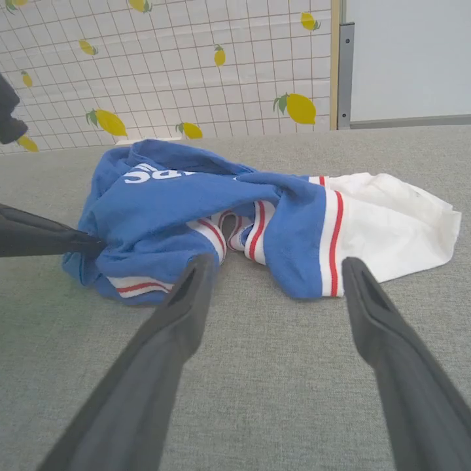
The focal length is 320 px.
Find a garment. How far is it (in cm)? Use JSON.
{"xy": [240, 209], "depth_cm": 25.5}
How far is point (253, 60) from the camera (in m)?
0.776
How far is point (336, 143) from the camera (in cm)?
38.9
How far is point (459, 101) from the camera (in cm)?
93.3
